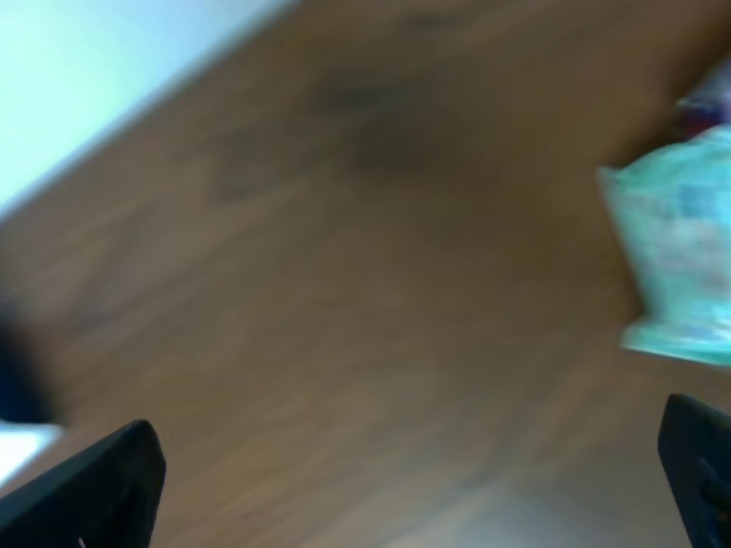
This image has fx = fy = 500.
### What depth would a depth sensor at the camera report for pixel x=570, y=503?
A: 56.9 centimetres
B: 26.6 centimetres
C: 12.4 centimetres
B: 26.6 centimetres

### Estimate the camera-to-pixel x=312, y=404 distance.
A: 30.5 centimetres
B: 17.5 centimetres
A: 30.5 centimetres

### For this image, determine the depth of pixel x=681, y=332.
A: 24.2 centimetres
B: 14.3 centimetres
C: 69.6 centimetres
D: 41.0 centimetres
A: 24.2 centimetres

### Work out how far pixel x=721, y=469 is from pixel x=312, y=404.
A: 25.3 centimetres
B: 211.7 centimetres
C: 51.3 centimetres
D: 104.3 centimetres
A: 25.3 centimetres

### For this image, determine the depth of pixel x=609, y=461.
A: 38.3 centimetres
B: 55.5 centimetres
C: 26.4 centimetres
C: 26.4 centimetres

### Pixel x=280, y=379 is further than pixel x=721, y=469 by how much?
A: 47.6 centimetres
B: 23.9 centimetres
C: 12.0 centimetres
B: 23.9 centimetres

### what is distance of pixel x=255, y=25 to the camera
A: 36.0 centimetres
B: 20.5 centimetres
A: 36.0 centimetres

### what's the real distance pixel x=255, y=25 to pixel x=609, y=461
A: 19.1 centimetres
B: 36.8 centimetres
B: 36.8 centimetres

